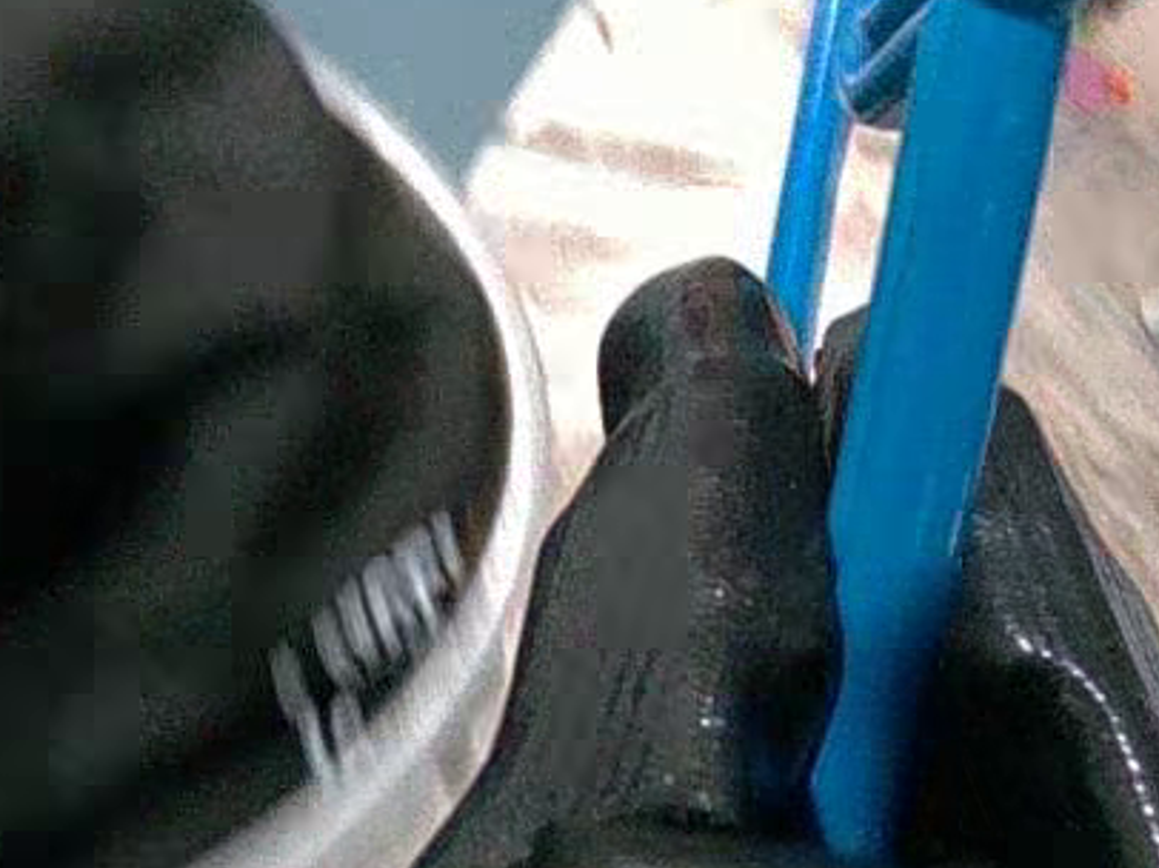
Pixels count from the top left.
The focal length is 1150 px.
> Is a small rightward camera yaw a good way to centre the blue bar?
yes
> If a marble started at the black fabric at pixel (132, 358) and rolled straight toward the left edge of the photo, would it cross the photo's centre line?
no
> To look directly at the blue bar, should a person facing the camera head-on turn left or right?
left
